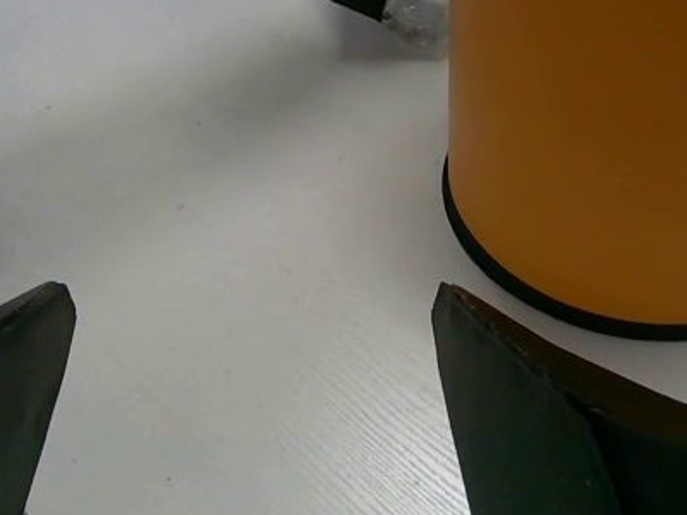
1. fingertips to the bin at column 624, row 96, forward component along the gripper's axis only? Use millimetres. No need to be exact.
122 mm.
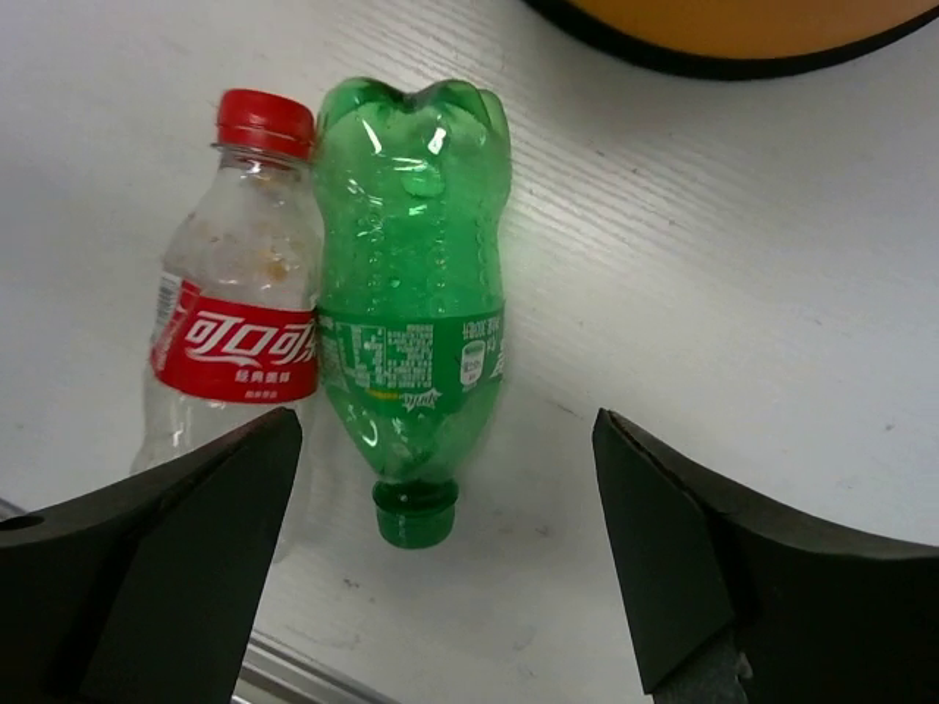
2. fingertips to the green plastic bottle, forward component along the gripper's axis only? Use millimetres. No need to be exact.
39 mm.
